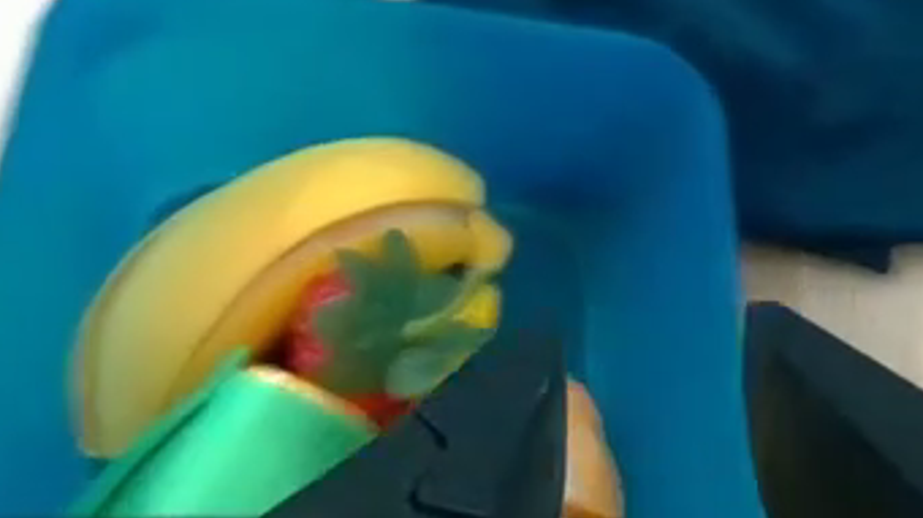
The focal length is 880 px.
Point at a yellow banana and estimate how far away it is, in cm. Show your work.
Location: (194, 299)
Edge pixels: (77, 363), (473, 171)
Apparent size = √((473 - 77)² + (363 - 171)²) = 440 px
True size ≈ 8.9 cm
Depth = focal length × true size / apparent size = 880 × 8.9 / 440 = 17.8 cm
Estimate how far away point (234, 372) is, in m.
0.158
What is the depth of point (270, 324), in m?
0.173
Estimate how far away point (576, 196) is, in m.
0.229
